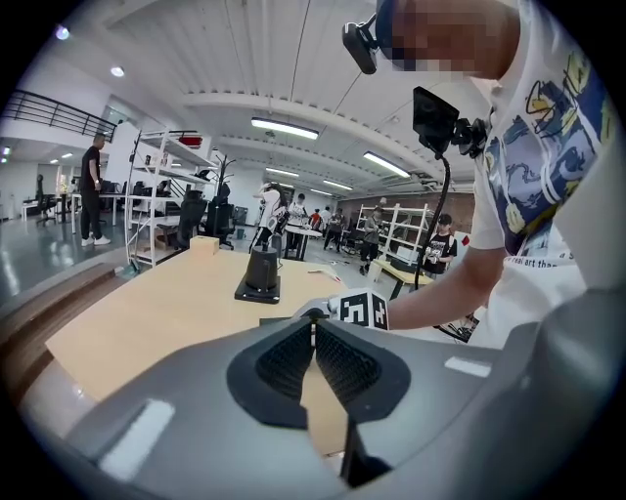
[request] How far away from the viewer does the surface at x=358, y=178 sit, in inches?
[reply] 183 in or so.
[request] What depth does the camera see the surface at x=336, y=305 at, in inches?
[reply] It's 10 in away.
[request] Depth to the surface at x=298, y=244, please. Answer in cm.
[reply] The camera is 327 cm from the surface at x=298, y=244.
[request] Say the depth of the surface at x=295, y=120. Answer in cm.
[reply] I'd estimate 231 cm.
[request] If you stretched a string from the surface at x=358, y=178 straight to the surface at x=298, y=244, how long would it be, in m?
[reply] The distance is about 3.29 m.
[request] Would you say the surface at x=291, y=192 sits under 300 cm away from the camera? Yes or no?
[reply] no
